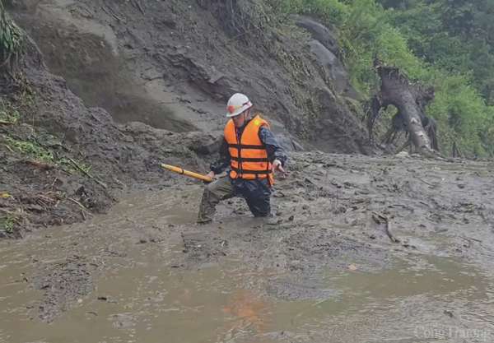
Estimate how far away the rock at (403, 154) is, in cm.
1358.6
